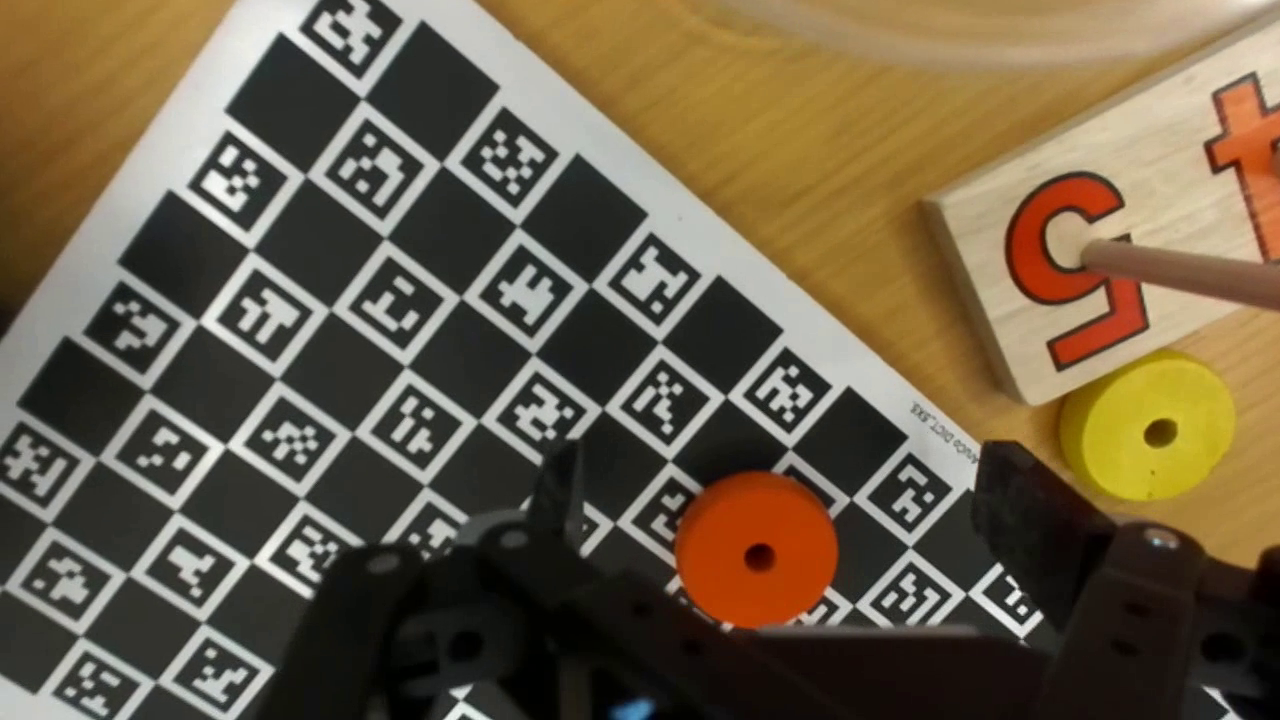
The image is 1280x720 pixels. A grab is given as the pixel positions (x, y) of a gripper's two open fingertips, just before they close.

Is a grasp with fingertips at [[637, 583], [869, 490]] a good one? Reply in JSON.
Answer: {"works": true}

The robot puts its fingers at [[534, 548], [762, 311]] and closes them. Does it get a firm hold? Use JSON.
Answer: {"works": false, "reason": "misses"}

